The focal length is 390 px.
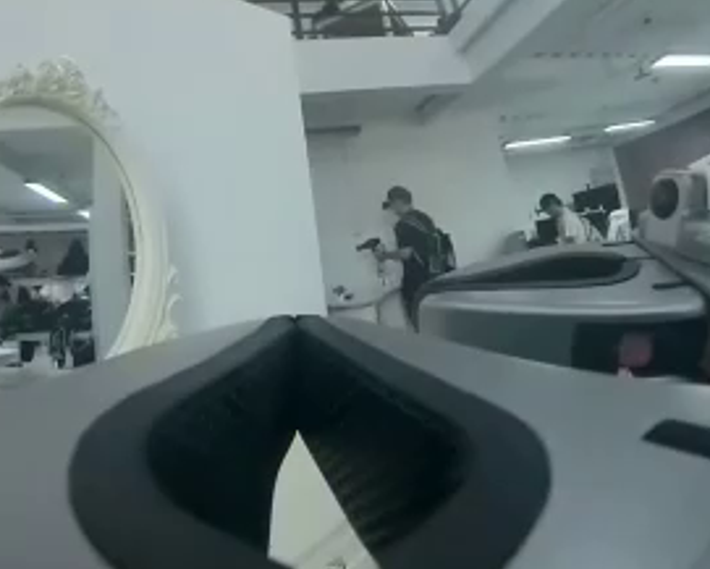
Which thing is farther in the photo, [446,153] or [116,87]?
[446,153]

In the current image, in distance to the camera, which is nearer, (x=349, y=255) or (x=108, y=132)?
(x=108, y=132)

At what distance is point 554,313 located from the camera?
0.134 m

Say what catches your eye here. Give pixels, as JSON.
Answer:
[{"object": "oval mirror", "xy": [19, 253]}]

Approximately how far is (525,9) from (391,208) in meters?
2.101

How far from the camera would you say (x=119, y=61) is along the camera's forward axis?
33.85 inches

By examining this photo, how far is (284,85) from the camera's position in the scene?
3.928 ft

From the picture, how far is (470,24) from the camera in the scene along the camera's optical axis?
278.0 cm

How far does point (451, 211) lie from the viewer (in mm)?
4123

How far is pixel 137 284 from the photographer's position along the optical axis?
806mm

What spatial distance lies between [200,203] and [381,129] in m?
3.180

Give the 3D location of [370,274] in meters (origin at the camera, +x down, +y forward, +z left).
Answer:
(-0.094, 3.883, -0.149)

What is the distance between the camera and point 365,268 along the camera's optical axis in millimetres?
3870

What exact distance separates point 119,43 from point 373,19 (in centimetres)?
279.8

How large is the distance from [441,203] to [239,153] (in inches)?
128.06

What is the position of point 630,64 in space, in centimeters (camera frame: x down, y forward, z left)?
(-208.1, 356.8, -312.6)

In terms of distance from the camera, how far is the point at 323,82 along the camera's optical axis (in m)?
2.760

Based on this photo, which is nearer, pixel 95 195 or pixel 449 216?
pixel 95 195
